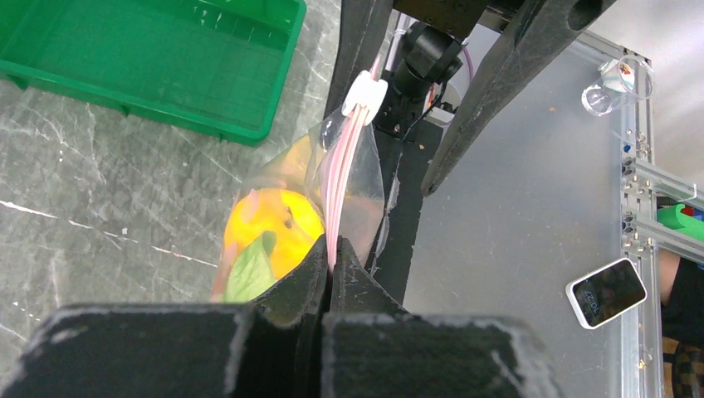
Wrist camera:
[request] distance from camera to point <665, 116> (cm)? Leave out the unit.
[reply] 110.3
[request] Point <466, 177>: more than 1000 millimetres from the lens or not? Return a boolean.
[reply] False
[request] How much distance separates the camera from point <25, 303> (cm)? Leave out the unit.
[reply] 39.6
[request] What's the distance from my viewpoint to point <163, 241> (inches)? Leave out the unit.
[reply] 17.7
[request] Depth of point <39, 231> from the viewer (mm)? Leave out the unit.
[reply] 418
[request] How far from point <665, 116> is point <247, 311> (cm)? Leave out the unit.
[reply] 148.1
